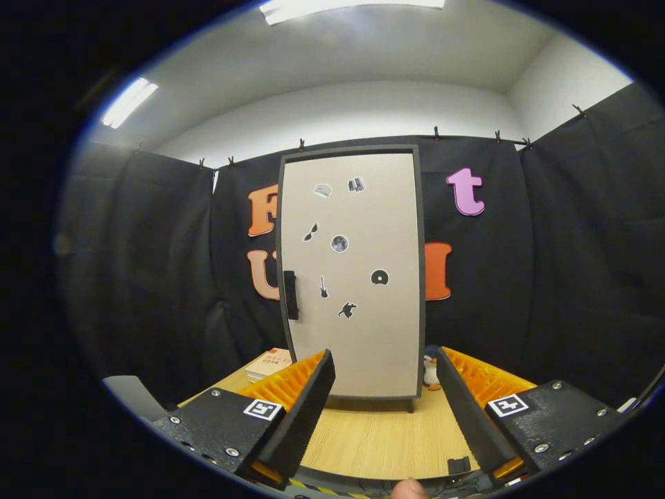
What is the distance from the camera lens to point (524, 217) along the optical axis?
83.6 cm

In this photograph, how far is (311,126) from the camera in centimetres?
135.8

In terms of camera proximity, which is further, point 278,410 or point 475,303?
point 475,303

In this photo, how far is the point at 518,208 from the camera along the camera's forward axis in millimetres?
854

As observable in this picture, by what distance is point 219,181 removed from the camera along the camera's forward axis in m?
1.470

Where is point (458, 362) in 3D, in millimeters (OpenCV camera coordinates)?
(76, 83, 110)

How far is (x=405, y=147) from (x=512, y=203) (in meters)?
0.789

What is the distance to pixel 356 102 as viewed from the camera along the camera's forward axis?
1286 mm

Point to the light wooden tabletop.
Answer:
(376,436)

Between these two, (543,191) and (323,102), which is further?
(323,102)

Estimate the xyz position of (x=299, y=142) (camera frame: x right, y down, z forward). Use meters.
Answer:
(-0.257, -0.810, 1.355)

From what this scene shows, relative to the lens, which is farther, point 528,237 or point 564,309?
point 528,237

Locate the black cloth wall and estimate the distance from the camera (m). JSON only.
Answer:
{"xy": [555, 263], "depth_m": 0.686}

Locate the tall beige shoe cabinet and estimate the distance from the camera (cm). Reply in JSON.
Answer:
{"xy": [352, 274], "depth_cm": 56.2}

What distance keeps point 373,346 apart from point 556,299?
3.165 ft

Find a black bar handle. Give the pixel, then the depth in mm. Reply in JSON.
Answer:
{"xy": [291, 294], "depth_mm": 575}

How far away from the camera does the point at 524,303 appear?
2.736ft

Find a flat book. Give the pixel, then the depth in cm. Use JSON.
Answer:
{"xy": [267, 364], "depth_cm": 77.7}

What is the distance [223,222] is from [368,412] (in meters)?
1.428

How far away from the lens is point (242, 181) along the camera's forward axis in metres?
1.400

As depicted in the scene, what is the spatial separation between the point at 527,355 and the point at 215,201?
2.273 meters

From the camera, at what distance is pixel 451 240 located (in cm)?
101.2
